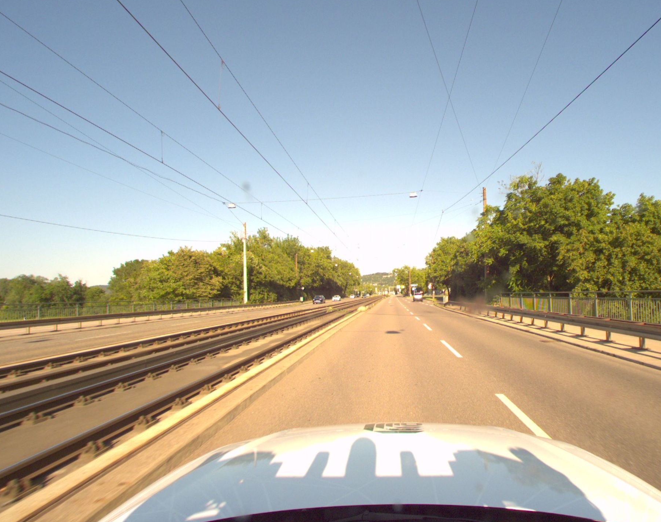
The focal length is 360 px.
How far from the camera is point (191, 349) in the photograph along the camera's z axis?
9748 millimetres

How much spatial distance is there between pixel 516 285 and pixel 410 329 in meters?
19.6

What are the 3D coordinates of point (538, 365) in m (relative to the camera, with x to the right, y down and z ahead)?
(4.21, 2.08, 6.50)

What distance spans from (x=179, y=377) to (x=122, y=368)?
1235 mm

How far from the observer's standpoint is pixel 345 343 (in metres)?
10.4

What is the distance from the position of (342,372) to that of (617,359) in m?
5.99

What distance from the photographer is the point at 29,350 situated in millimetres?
12636

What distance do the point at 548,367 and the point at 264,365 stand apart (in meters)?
5.52

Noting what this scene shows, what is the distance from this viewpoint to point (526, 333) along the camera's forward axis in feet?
39.0

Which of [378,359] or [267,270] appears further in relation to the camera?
[267,270]

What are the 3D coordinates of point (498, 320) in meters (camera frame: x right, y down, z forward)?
(8.35, 2.92, 16.39)

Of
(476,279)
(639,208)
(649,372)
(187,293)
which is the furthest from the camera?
(187,293)

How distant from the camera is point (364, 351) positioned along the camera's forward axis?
8.94 metres

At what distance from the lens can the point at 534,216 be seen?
25.0m

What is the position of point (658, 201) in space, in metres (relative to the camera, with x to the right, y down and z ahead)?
(22.02, -4.01, 21.05)

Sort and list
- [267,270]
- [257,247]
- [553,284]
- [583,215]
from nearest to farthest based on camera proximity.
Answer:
[583,215], [553,284], [267,270], [257,247]

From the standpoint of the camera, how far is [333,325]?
15.4 meters

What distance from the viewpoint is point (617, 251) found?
1849 cm

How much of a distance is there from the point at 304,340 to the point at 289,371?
3684mm

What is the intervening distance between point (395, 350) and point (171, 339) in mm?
8111

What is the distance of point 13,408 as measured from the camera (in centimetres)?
543

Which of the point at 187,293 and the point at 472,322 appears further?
the point at 187,293
